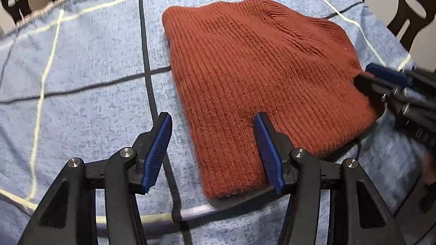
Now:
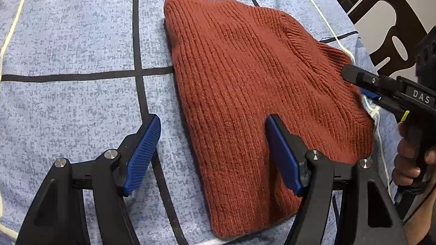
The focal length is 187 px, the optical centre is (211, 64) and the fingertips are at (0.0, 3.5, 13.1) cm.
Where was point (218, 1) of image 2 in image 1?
[205, 5]
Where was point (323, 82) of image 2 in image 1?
[311, 46]
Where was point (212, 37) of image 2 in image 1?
[199, 34]
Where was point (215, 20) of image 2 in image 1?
[200, 20]
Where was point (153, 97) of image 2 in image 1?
[158, 89]
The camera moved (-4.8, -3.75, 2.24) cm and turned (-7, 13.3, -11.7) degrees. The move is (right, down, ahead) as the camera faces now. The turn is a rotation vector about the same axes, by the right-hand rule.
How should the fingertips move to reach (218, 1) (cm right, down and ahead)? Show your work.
Same point in image 1: (205, 5)
Lens distortion: small
With the camera's turn undone = (205, 5) rotated by (7, -13.3, 11.7) degrees = (175, -28)
Shift in x = 175 - 218 = -43 px
Pixels from centre = 175 - 211 = -36 px
Depth = (focal length · move right - pixels from centre · move ahead) / shift = (187 · (-4.8) - (-36) · 2.24) / (-43) = (-897.6 - (-80.64)) / (-43) = -816.96 / (-43) = 19.0 cm
Right of the camera ≈ 0.7 cm
Down from the camera ≈ -6.7 cm
From the fingertips = (right, down, depth) - fingertips = (0.7, -6.7, 19.0) - (0.0, 3.5, 13.1) = (0.7, -10.2, 5.9) cm
Between the fingers? no
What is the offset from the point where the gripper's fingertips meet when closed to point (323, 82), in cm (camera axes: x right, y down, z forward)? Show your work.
Same point in image 1: (311, 46)
Lens distortion: too large to triangulate
Estimated depth ≈ 15.6 cm
Right of the camera ≈ 10.8 cm
Down from the camera ≈ 1.8 cm
From the fingertips = (right, down, depth) - fingertips = (10.8, 1.8, 15.6) - (0.0, 3.5, 13.1) = (10.8, -1.7, 2.5) cm
Between the fingers? no
